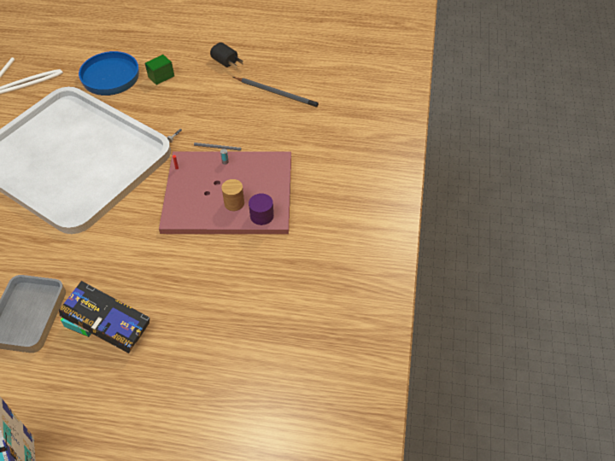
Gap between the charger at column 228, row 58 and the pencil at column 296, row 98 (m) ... 0.014 metres
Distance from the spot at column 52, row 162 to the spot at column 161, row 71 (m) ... 0.207 metres
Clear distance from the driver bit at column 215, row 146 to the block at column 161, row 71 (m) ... 0.137 metres
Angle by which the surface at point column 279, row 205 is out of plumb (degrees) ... 90 degrees
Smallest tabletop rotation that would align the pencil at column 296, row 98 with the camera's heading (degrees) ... 63 degrees
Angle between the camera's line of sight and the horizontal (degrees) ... 52 degrees
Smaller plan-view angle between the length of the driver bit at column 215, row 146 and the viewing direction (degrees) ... 80 degrees
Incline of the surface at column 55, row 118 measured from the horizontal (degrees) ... 0 degrees
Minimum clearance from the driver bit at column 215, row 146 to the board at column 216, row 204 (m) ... 0.009 metres
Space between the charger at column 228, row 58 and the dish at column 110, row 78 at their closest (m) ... 0.106 metres
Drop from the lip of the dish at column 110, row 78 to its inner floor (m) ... 0.010 metres
